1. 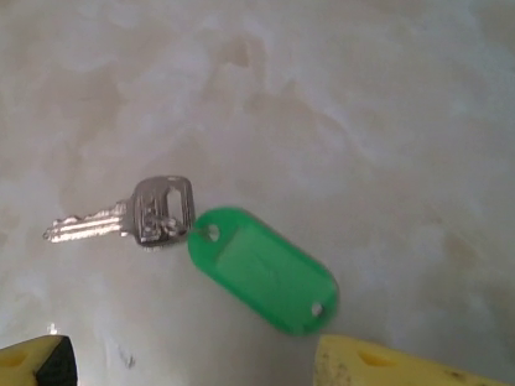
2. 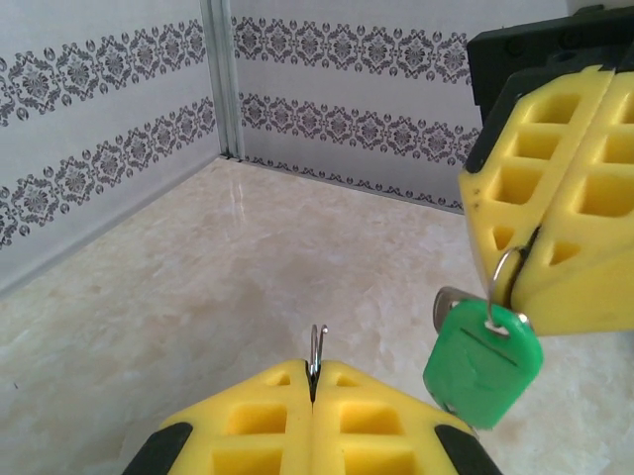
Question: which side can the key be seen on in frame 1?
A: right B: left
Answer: B

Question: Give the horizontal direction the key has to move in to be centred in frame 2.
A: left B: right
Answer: A

